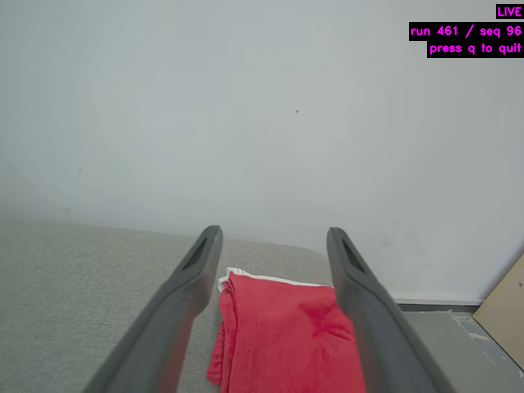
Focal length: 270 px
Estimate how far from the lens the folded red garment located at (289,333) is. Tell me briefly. The camera is 23.6cm from the folded red garment located at (289,333).
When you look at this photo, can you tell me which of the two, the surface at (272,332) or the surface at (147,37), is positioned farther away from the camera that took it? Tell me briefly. That's the surface at (147,37).
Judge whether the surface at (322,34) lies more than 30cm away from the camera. Yes
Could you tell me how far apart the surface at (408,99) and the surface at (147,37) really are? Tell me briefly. ~49.0cm
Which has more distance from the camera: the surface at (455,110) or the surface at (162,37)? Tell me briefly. The surface at (455,110), I'd say.
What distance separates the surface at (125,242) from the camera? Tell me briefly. Depth: 35.9cm.
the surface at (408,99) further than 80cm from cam No
